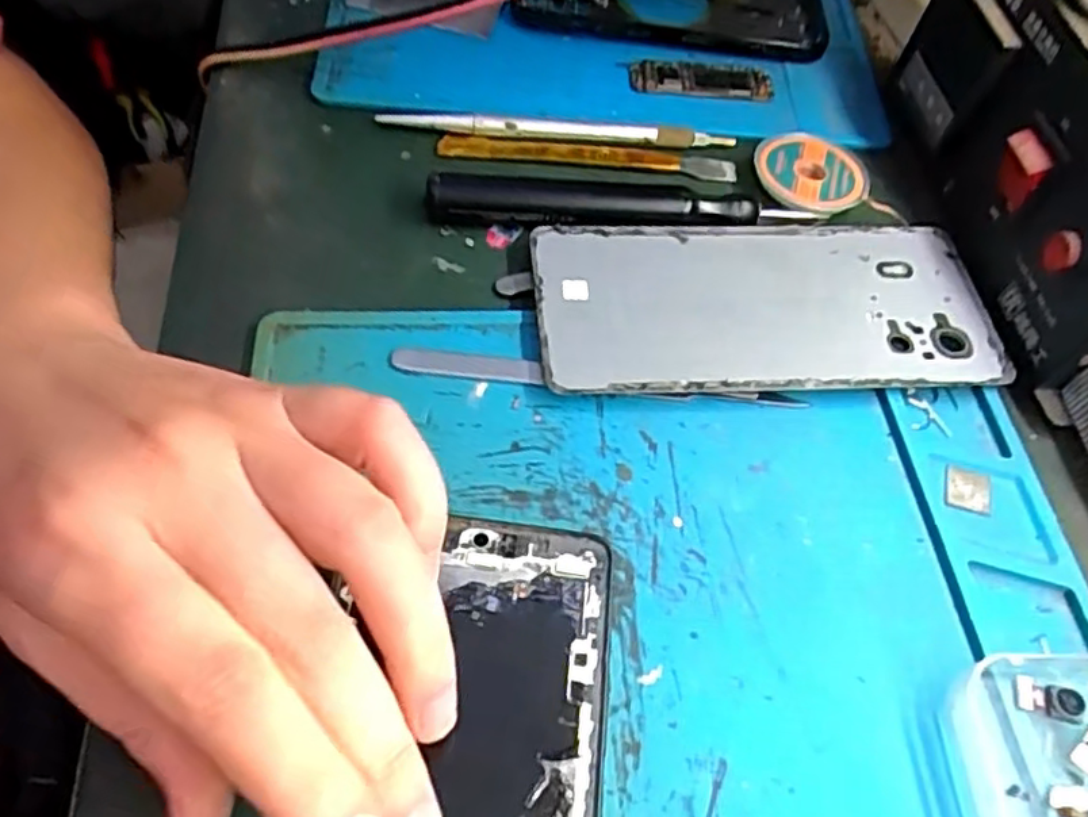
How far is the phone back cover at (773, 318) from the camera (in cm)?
28.2
